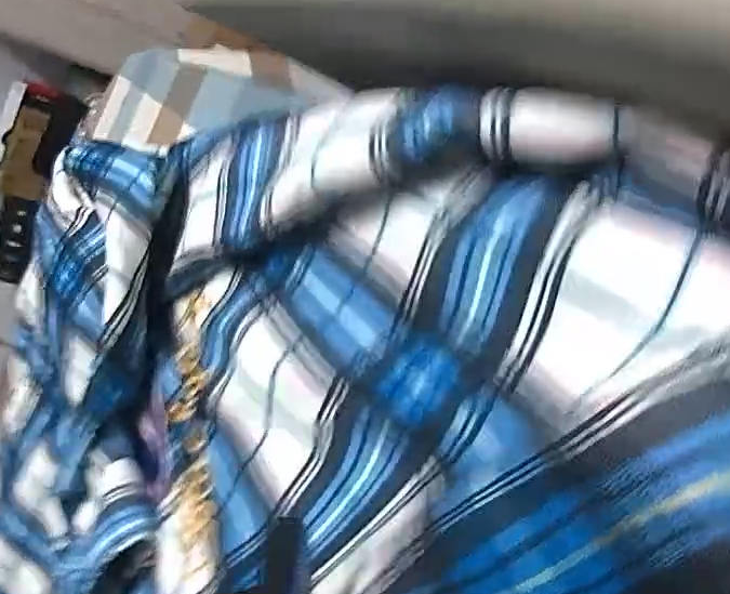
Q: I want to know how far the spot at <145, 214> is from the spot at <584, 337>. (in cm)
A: ~23 cm
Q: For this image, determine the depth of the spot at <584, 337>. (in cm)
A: ~14 cm
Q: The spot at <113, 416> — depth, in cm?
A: ~32 cm
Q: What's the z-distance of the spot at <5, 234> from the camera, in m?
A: ~1.37 m
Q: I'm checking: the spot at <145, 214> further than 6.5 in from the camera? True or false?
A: true
